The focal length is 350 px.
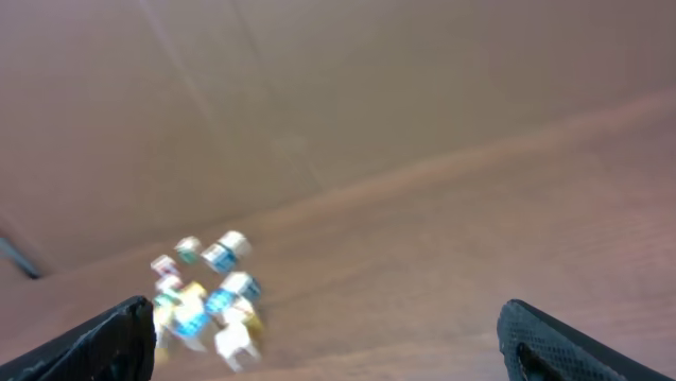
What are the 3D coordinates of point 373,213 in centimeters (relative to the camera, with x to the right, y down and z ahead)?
(5.4, 3.6, 53.7)

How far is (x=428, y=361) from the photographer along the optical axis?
0.293 meters

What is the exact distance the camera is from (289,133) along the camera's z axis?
62.2 centimetres

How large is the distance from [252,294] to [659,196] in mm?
473

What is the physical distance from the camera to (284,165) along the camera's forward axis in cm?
65.4

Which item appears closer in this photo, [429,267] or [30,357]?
[30,357]

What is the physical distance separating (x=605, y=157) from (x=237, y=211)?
629mm

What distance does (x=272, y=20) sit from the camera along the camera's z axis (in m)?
0.535

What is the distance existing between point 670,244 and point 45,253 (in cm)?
119.9

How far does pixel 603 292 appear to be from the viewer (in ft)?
0.946

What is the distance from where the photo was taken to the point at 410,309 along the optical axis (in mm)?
349

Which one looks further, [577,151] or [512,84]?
[512,84]

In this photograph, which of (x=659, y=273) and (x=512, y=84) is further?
(x=512, y=84)

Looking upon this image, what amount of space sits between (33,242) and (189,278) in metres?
0.596

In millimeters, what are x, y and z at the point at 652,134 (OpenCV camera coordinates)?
(410, -74, 450)

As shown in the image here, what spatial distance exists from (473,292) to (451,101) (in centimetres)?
34.4

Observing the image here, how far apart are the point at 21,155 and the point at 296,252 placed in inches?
26.43

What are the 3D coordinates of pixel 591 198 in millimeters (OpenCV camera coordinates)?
(287, 10, 388)

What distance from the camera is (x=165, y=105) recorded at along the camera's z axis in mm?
623

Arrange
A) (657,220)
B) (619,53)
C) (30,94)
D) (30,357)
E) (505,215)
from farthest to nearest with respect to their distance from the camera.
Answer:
(30,94) > (619,53) > (505,215) > (657,220) > (30,357)

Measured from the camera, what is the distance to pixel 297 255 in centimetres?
51.3

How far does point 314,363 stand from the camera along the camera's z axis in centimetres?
33.4

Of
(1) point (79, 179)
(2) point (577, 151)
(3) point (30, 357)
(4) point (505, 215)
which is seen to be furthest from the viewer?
(1) point (79, 179)
